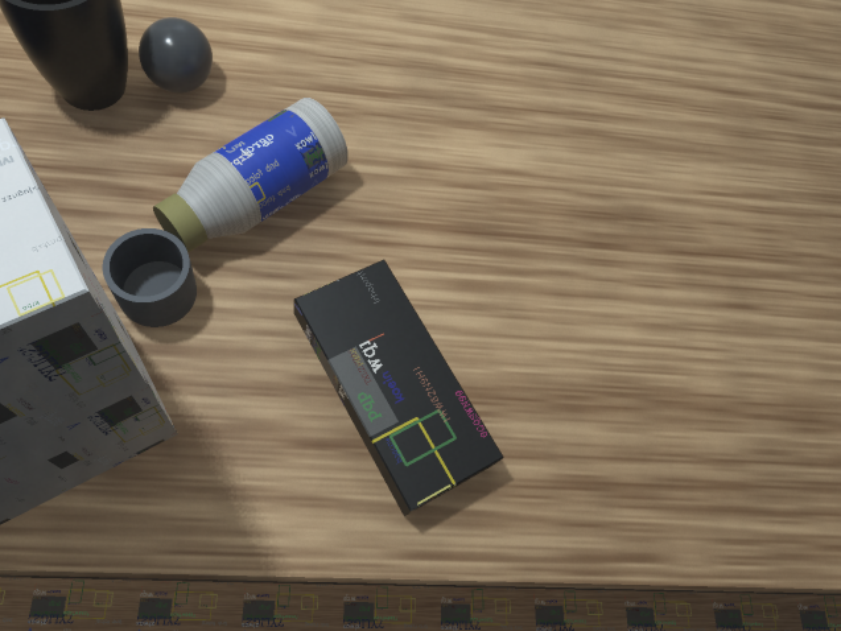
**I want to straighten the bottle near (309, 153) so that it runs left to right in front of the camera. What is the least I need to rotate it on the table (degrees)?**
43 degrees

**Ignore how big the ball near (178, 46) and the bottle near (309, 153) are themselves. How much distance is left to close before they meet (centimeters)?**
5.3 cm

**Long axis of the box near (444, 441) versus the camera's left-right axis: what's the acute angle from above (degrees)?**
60 degrees

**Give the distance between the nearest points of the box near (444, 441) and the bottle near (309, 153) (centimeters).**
4.9 cm

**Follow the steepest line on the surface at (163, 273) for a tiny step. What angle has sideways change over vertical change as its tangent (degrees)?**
90 degrees

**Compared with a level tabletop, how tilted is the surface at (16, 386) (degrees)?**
90 degrees

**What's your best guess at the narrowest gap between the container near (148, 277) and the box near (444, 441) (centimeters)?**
5.4 cm

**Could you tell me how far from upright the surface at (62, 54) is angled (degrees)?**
3 degrees

